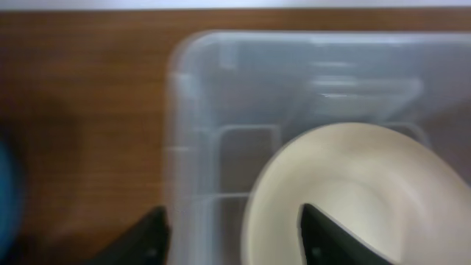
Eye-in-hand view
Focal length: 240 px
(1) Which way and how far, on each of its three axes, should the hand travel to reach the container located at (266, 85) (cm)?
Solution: right by 2 cm; up by 2 cm; forward by 12 cm
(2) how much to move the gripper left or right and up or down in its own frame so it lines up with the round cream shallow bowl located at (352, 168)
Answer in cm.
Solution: right by 11 cm; down by 5 cm
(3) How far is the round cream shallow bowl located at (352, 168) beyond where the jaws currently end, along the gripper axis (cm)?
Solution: 11 cm
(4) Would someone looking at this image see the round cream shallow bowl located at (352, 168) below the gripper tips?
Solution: no
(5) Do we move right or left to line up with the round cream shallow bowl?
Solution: right
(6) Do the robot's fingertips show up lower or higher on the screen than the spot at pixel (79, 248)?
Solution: higher
